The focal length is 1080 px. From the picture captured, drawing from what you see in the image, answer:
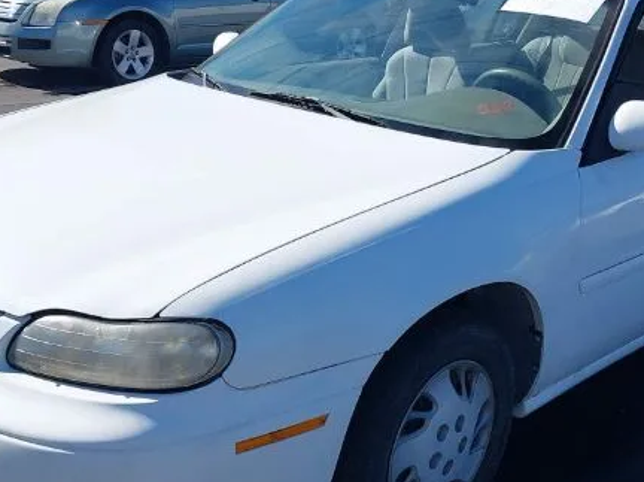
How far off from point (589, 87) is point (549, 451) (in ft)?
4.19

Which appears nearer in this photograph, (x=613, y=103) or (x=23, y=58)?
(x=613, y=103)

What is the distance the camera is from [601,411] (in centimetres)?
411

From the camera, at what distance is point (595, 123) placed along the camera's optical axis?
340cm

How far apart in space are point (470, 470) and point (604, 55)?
4.64 feet

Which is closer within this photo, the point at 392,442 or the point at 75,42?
the point at 392,442

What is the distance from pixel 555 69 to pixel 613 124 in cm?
31

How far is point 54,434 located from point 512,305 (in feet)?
4.70

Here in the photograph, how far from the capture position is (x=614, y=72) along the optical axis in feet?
11.5

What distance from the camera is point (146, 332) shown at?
7.89ft

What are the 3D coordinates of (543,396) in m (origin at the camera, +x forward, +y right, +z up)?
(3.39, 0.70, -0.49)

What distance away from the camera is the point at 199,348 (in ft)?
7.89

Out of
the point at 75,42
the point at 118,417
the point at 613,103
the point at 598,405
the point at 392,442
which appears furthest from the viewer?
the point at 75,42

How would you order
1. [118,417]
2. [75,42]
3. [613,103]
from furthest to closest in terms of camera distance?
[75,42], [613,103], [118,417]

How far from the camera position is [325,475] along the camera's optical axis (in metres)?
2.65

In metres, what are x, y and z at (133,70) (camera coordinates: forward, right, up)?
(10.94, -1.89, 1.71)

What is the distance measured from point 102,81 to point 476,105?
26.4ft

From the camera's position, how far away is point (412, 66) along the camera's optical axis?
149 inches

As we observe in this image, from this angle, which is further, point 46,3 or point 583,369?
point 46,3

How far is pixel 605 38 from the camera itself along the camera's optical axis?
3564mm

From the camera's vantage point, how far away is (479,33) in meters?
3.80

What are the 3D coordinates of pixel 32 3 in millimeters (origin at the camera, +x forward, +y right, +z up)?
(10412, -2755, 2254)

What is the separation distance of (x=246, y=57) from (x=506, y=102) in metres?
1.18
